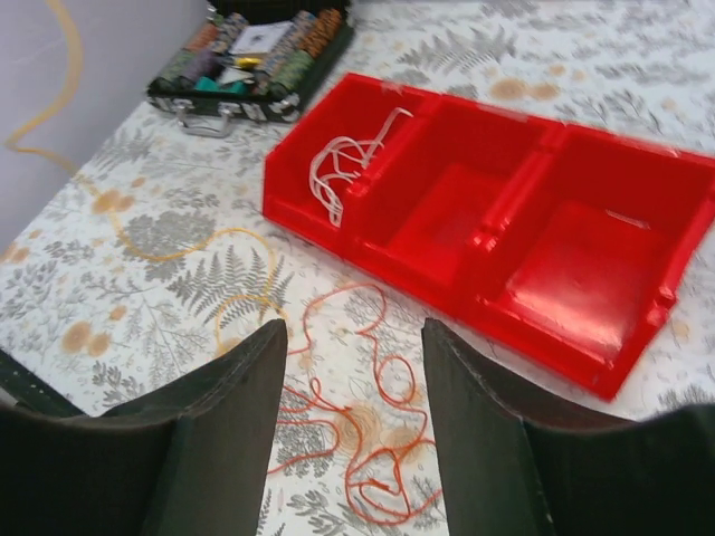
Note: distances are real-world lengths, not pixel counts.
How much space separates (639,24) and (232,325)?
1.874 ft

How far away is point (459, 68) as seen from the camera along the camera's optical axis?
0.553 metres

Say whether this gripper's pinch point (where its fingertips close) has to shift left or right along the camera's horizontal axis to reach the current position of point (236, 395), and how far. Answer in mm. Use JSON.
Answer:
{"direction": "left", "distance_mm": 24}

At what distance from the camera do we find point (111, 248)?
1.862ft

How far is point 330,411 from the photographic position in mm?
368

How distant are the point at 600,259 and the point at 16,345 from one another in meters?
0.644

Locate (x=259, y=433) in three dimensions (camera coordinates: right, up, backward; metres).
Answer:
(-0.025, -0.041, -0.110)

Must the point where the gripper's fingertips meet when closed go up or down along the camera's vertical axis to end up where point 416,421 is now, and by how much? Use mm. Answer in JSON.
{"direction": "down", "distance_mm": 98}

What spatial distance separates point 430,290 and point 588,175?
16.7cm

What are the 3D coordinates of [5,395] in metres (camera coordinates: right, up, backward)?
(-0.398, -0.139, -0.490)

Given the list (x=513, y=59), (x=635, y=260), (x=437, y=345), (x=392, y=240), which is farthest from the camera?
(x=513, y=59)

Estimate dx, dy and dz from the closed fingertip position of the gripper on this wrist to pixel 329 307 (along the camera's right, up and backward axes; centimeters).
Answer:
(-2.6, -1.4, -27.4)

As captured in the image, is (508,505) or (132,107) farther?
(132,107)

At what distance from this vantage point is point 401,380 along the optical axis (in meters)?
0.365

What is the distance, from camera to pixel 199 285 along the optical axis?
487 mm

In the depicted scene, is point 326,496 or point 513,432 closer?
point 513,432

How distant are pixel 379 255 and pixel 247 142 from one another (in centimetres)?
32.1

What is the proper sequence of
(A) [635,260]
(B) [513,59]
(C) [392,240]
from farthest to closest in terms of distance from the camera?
(B) [513,59], (C) [392,240], (A) [635,260]

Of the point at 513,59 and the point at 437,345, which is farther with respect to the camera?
the point at 513,59

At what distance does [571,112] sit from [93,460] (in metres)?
0.524

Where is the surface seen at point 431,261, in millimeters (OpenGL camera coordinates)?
(69, 10, -412)

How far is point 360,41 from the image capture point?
652mm

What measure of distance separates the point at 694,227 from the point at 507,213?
116mm

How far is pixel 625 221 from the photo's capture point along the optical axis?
0.377m

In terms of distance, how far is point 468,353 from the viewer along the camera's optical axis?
4.30 inches

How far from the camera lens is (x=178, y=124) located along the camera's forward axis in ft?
2.226

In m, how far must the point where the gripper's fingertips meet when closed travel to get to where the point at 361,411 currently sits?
0.232
